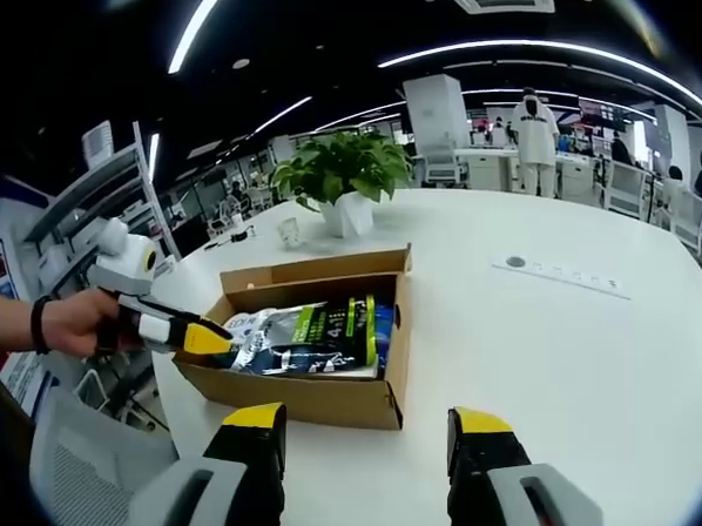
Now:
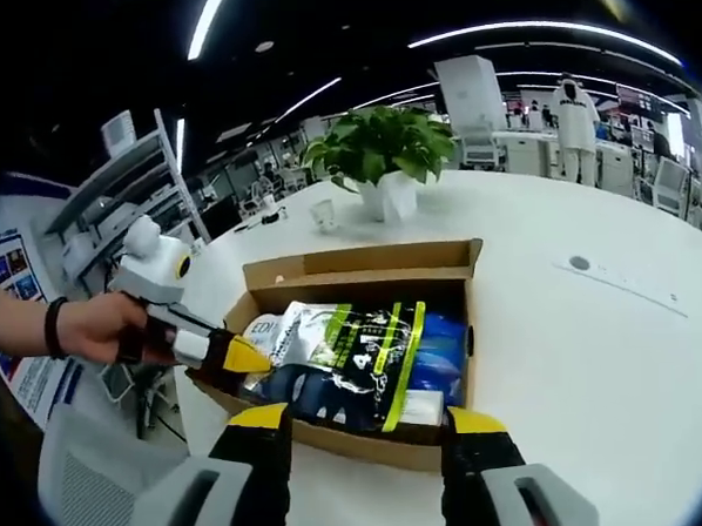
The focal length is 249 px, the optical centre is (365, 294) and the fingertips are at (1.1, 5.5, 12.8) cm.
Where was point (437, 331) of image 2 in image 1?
[378, 315]
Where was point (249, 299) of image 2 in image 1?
[225, 302]
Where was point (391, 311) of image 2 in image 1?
[347, 306]
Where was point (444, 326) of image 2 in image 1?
[383, 312]
